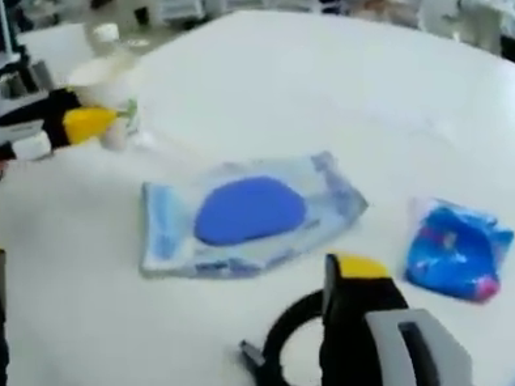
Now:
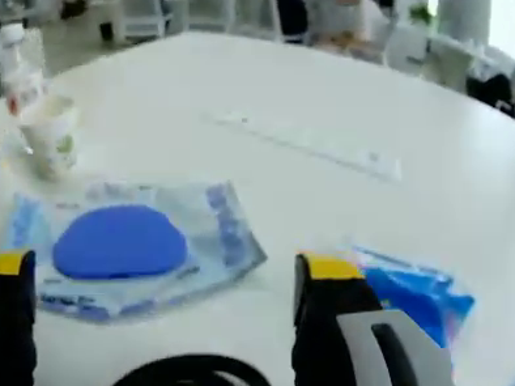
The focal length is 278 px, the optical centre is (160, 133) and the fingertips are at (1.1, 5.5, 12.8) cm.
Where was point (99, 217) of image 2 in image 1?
[229, 191]
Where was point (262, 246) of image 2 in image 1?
[364, 196]
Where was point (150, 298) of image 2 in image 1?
[288, 250]
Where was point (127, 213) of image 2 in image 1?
[251, 184]
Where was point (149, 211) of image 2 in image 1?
[270, 180]
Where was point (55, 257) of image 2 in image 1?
[197, 229]
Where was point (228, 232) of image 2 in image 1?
[335, 188]
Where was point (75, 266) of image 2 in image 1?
[216, 234]
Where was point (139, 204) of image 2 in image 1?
[260, 176]
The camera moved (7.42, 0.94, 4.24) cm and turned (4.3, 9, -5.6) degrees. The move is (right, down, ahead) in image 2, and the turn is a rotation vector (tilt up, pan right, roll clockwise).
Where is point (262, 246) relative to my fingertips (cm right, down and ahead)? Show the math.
In image 1: (364, 196)
Lens distortion: too large to triangulate
Depth by eye ≈ 20.8 cm
Right of the camera ≈ 8.6 cm
Down from the camera ≈ 9.5 cm
From the fingertips = (right, down, depth) - fingertips = (8.6, 9.5, 20.8) - (1.1, 5.5, 12.8) = (7.5, 4.0, 8.0) cm
Would closing now pinch that exact spot? no
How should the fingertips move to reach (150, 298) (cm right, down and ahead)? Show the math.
In image 1: (288, 250)
Lens distortion: too large to triangulate
Depth by eye ≈ 17.1 cm
Right of the camera ≈ -0.7 cm
Down from the camera ≈ 11.7 cm
From the fingertips = (right, down, depth) - fingertips = (-0.7, 11.7, 17.1) - (1.1, 5.5, 12.8) = (-1.8, 6.2, 4.3) cm
Would closing now pinch that exact spot? no
